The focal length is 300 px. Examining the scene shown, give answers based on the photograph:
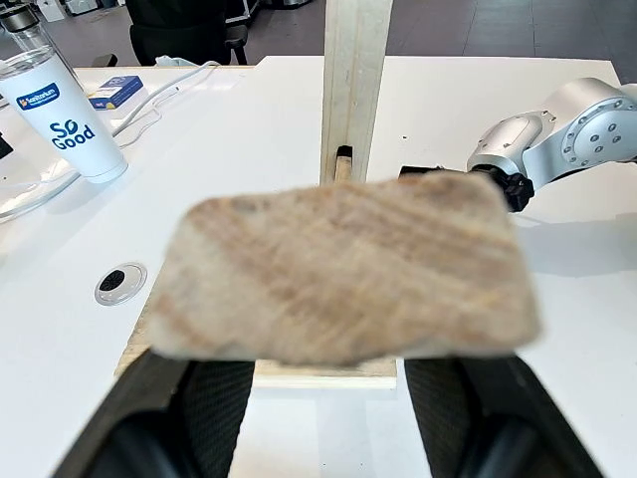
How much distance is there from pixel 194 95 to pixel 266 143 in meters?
0.281

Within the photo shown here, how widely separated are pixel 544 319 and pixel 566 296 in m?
0.036

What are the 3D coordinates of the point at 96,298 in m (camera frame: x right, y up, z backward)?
(-0.253, -0.042, -0.334)

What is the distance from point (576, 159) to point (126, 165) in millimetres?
592

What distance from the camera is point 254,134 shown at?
508mm

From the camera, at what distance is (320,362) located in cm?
5.3

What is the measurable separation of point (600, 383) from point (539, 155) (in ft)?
0.612

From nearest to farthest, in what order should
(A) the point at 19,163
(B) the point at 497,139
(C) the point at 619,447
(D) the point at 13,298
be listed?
(C) the point at 619,447, (B) the point at 497,139, (D) the point at 13,298, (A) the point at 19,163

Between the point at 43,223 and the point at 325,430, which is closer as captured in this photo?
the point at 325,430

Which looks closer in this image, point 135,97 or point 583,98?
point 583,98

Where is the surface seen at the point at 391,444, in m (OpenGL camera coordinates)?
(0.049, -0.135, -0.221)

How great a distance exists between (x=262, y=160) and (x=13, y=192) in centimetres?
42.0

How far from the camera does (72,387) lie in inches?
10.86

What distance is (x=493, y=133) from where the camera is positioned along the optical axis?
27.7 cm

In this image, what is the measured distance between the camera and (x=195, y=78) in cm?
68.5

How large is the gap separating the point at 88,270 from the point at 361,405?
35.5cm

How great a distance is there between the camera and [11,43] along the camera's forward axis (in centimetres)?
34.8

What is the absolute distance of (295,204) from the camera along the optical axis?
0.199 feet

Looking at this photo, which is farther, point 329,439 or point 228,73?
point 228,73

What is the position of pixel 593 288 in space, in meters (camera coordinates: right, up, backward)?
(0.250, -0.026, -0.280)

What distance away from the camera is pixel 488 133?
0.933 feet

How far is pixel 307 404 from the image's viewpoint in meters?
0.242

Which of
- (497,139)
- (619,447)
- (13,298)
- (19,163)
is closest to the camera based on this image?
(619,447)
